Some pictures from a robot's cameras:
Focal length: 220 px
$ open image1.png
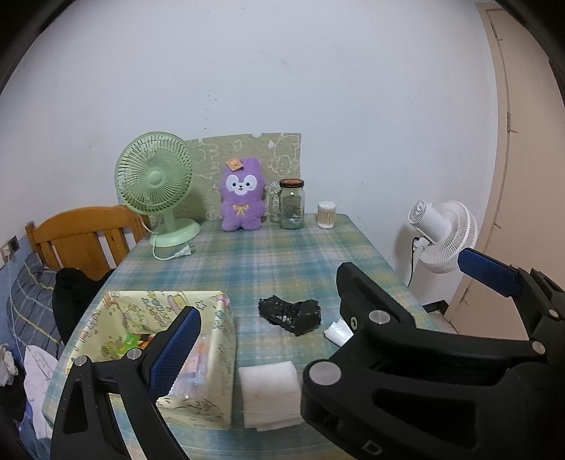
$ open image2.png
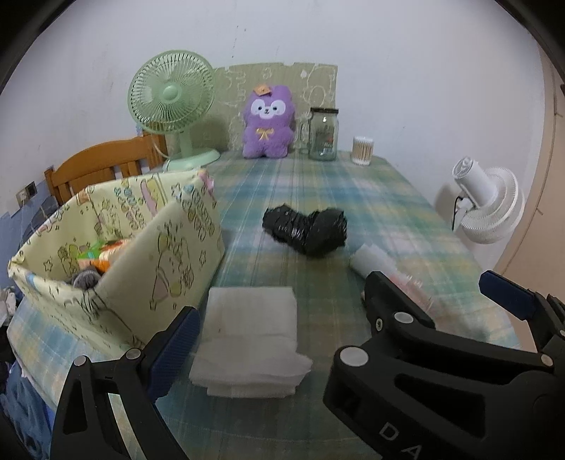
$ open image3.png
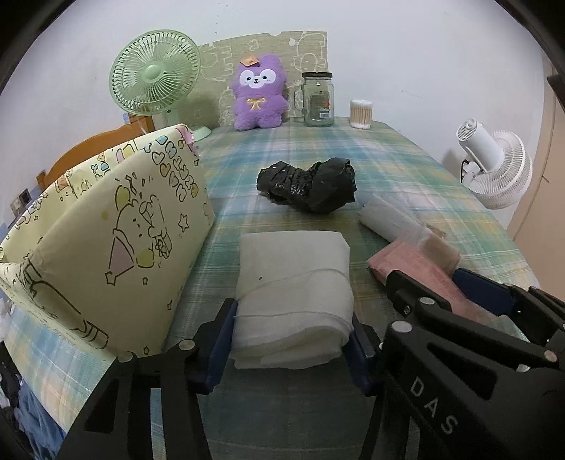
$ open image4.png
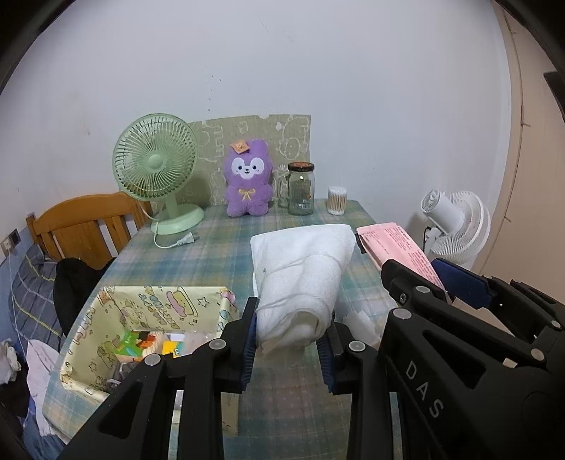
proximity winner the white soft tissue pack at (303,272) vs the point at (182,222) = The white soft tissue pack at (303,272)
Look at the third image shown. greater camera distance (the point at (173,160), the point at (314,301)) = The point at (173,160)
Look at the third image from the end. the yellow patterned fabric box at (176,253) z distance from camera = 132 mm
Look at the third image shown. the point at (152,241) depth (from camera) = 103 mm
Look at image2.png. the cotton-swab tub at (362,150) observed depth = 493 mm
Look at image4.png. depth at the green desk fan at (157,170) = 407 mm
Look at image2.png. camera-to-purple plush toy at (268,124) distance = 487 mm
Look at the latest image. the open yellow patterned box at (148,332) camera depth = 247 mm
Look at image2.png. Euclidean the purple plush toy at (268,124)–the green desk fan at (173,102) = 246 mm
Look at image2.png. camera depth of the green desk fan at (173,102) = 356 mm
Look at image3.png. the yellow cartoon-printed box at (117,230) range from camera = 76 mm
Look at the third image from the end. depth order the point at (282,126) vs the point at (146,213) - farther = The point at (282,126)
